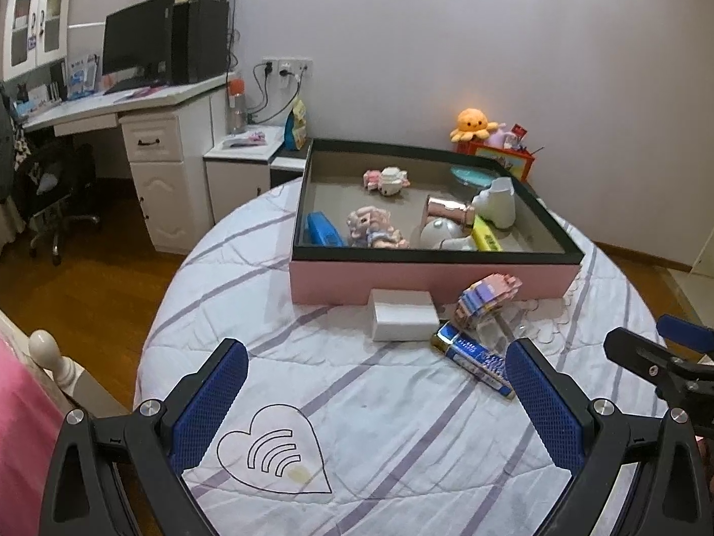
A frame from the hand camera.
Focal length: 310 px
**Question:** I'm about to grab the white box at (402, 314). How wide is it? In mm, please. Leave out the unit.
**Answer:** 51

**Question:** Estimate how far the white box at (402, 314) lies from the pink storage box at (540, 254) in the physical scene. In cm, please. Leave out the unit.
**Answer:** 13.8

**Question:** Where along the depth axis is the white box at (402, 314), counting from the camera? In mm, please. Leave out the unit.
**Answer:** 230

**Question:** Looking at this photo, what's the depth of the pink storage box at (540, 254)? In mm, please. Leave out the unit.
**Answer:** 253

